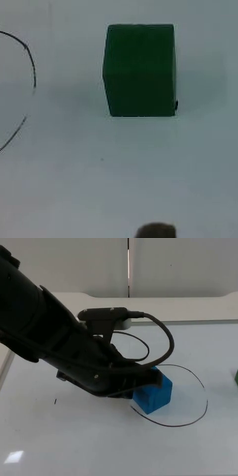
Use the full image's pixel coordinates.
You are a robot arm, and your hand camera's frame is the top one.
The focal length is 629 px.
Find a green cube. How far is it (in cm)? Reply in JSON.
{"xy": [140, 68], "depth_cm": 43.0}
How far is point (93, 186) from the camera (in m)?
0.43
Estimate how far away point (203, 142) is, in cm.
45.3
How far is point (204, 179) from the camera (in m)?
0.43
